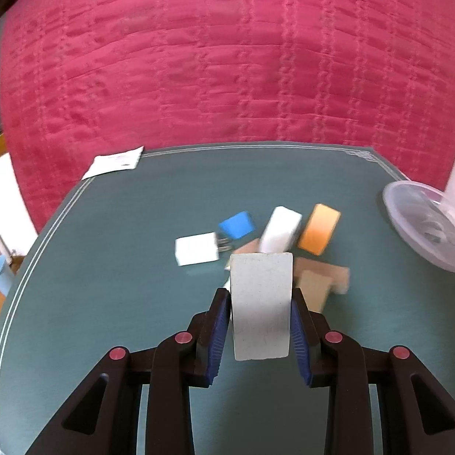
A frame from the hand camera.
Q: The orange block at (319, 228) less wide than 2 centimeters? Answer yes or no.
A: no
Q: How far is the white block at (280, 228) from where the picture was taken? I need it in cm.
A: 25.6 centimeters
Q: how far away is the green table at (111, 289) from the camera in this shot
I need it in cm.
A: 20.9 centimeters
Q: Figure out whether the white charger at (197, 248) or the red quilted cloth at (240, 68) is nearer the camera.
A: the white charger
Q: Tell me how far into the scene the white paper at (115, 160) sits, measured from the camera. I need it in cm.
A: 45.8 centimeters
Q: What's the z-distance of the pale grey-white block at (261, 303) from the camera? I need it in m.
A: 0.106 meters
